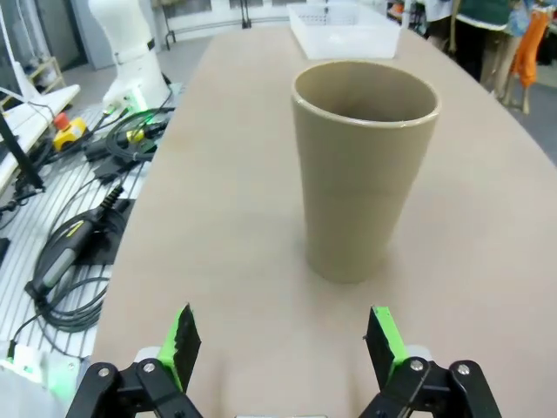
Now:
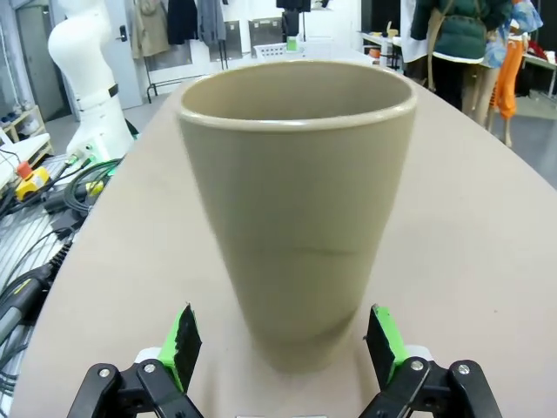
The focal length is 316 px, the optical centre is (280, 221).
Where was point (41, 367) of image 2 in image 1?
[126, 292]
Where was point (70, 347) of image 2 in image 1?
[153, 272]
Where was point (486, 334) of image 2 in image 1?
[481, 270]
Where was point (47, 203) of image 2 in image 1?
[88, 151]
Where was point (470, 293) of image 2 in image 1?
[470, 238]
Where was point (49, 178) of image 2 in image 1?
[86, 128]
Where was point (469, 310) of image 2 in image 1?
[468, 250]
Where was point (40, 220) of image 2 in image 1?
[80, 168]
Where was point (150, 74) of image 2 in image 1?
[169, 21]
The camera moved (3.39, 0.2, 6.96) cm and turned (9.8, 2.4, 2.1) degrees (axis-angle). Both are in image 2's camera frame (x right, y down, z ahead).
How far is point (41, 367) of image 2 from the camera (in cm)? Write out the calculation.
In image 1: (126, 292)
Lens distortion: too large to triangulate
Depth ~ 17.4 cm
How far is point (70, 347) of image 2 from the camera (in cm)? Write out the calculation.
In image 1: (153, 272)
Lens distortion: too large to triangulate
Depth ~ 19.1 cm
